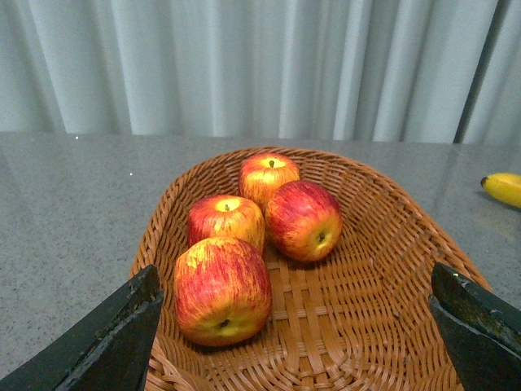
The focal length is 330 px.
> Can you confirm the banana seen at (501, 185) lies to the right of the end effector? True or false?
True.
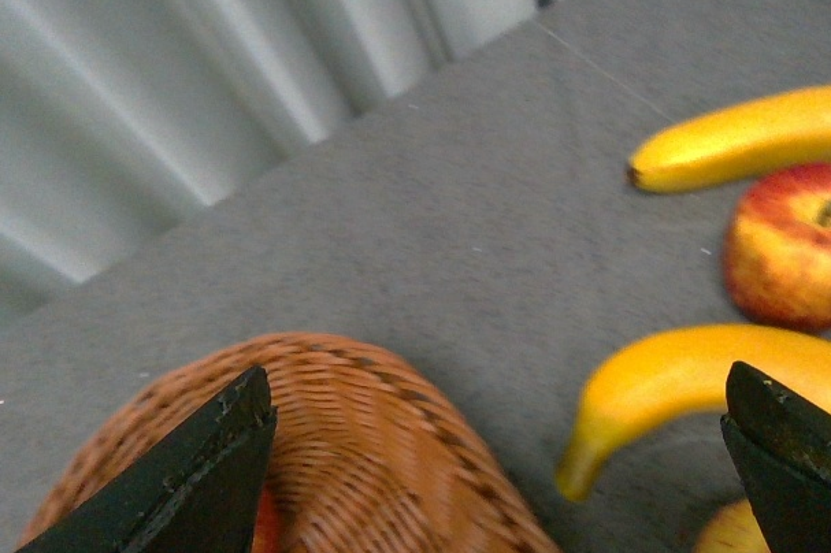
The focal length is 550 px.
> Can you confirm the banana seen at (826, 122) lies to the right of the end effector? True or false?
True.
